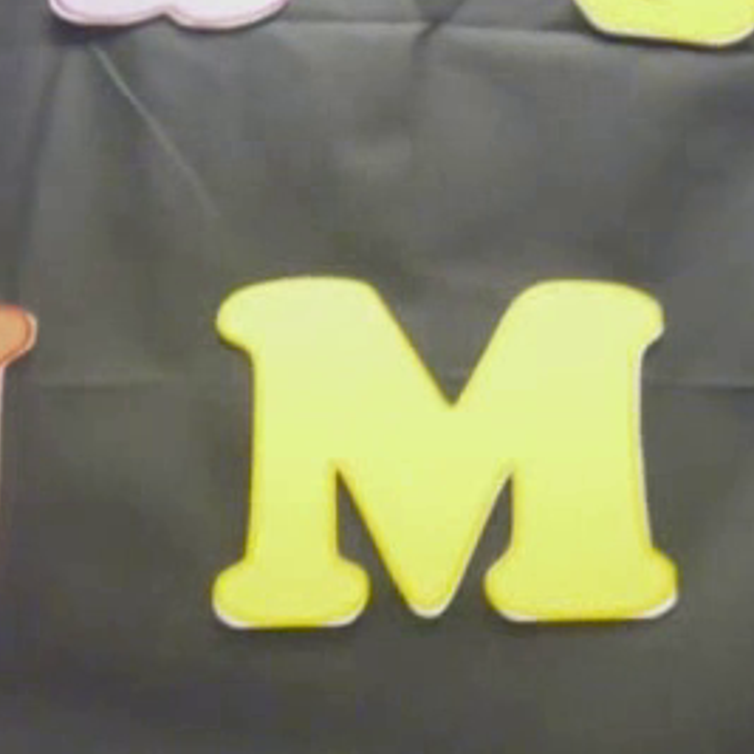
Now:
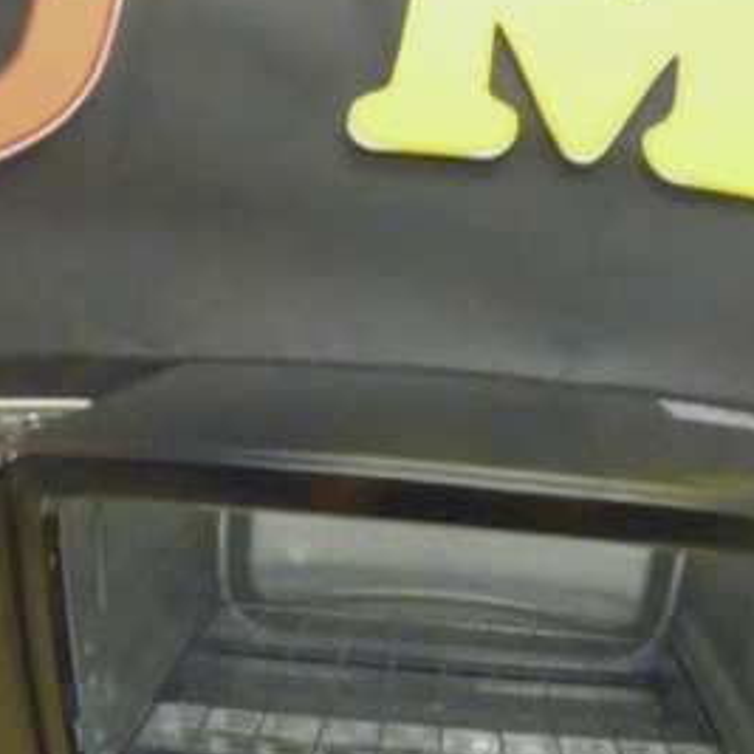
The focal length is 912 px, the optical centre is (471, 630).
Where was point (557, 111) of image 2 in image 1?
[402, 564]
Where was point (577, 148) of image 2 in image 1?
[424, 602]
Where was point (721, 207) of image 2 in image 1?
[570, 632]
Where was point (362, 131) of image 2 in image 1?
[228, 610]
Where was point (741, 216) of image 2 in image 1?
[590, 635]
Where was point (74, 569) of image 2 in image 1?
out of view
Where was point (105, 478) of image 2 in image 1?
out of view
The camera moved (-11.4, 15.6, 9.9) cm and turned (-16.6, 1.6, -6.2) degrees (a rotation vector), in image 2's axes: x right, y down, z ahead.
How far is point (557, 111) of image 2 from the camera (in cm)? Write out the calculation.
In image 1: (402, 564)
Lens distortion: too large to triangulate
Depth by eye ≈ 53.2 cm
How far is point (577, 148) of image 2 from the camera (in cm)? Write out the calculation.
In image 1: (424, 602)
Lens distortion: too large to triangulate
Depth by eye ≈ 54.3 cm
